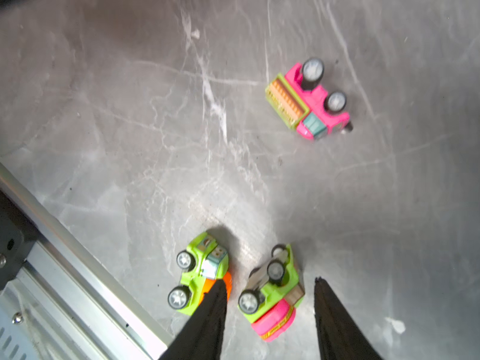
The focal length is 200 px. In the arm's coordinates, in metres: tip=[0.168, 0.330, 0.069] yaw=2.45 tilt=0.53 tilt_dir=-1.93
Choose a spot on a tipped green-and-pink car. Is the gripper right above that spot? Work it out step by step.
Tipped green-and-pink car: at (271, 299)
Going straight down, the gripper lands at: (276, 263)
Offset right in the image ≈ -0.004 m
Offset up in the image ≈ -0.022 m
Image right, in the arm's axes = (cos(yaw), sin(yaw)) = (cos(2.45), sin(2.45)) = (-0.770, 0.638)
Image up, in the arm's axes = (-sin(yaw), cos(yaw)) = (-0.638, -0.770)
Move = offset right × image right + offset up × image up = -0.004 × (-0.770, 0.638) + (-0.022) × (-0.638, -0.770) = (0.017, 0.014) m
New position = tip + move = (0.168, 0.330) + (0.017, 0.014) = (0.185, 0.344) m
Length of the move = √(0.017² + 0.014²) = 0.022 m
Lined up (within 0.02 m)? 0.022 ≥ 0.02, so no
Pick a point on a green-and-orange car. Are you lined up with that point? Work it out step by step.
Green-and-orange car: at (200, 271)
Going straight down, the gripper lands at: (276, 263)
Offset right in the image ≈ -0.050 m
Offset up in the image ≈ -0.008 m
Image right, in the arm's axes = (cos(yaw), sin(yaw)) = (cos(2.45), sin(2.45)) = (-0.770, 0.638)
Image up, in the arm's axes = (-sin(yaw), cos(yaw)) = (-0.638, -0.770)
Move = offset right × image right + offset up × image up = -0.050 × (-0.770, 0.638) + (-0.008) × (-0.638, -0.770) = (0.044, -0.026) m
New position = tip + move = (0.168, 0.330) + (0.044, -0.026) = (0.212, 0.304) m
Length of the move = √(0.044² + (-0.026)²) = 0.051 m
Lined up (within 0.02 m)? 0.051 ≥ 0.02, so no
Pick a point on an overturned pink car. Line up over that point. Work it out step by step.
Overturned pink car: at (310, 100)
Going straight down, the gripper lands at: (276, 263)
Offset right in the image ≈ 0.021 m
Offset up in the image ≈ 0.093 m
Image right, in the arm's axes = (cos(yaw), sin(yaw)) = (cos(2.45), sin(2.45)) = (-0.770, 0.638)
Image up, in the arm's axes = (-sin(yaw), cos(yaw)) = (-0.638, -0.770)
Move = offset right × image right + offset up × image up = 0.021 × (-0.770, 0.638) + 0.093 × (-0.638, -0.770) = (-0.076, -0.058) m
New position = tip + move = (0.168, 0.330) + (-0.076, -0.058) = (0.092, 0.272) m
Length of the move = √((-0.076)² + (-0.058)²) = 0.096 m
Already lined up (within 0.02 m)? 0.096 ≥ 0.02, so no
